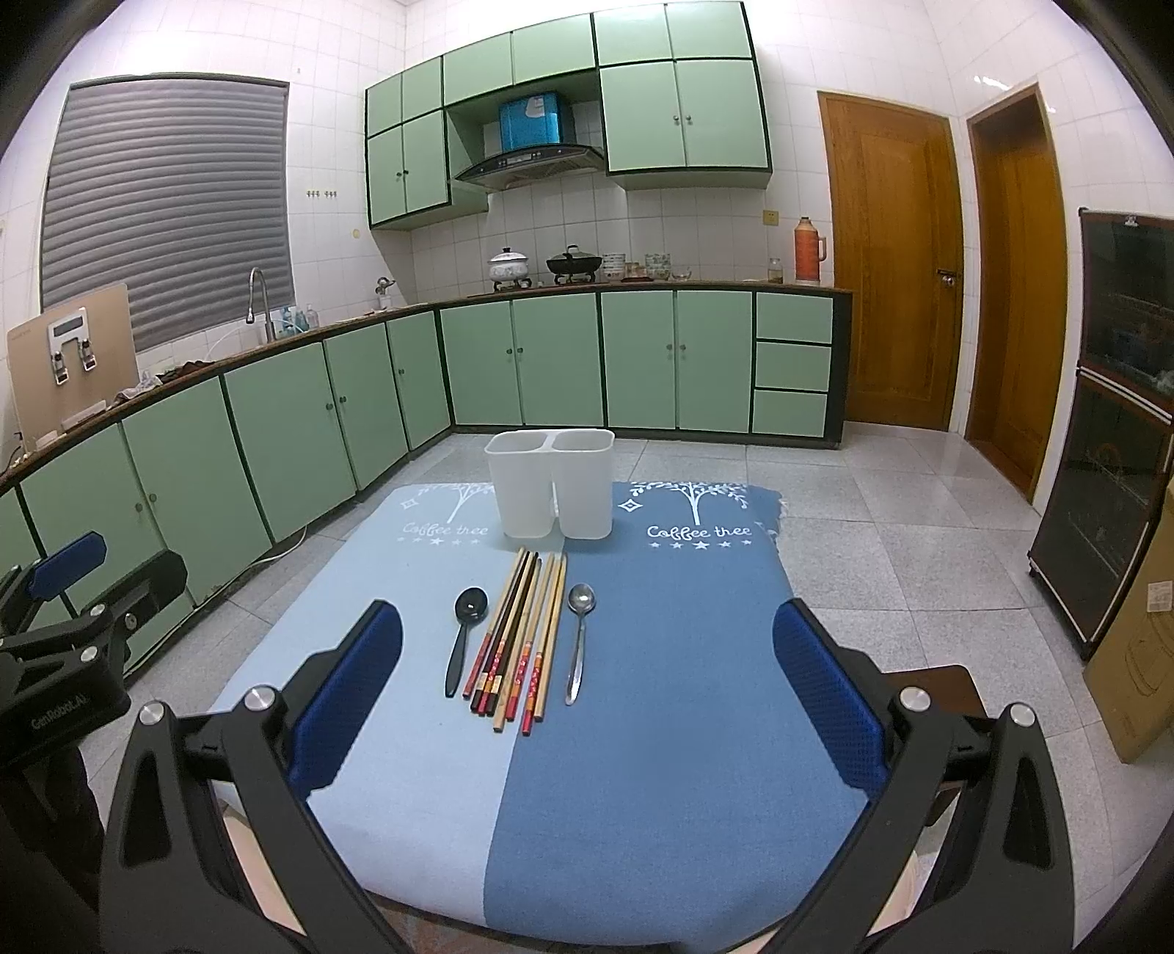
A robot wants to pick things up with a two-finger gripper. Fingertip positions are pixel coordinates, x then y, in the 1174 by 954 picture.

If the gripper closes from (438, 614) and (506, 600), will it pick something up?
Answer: Yes

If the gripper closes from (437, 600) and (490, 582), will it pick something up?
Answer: No

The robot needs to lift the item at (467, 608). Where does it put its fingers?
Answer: [[448, 611], [497, 603]]

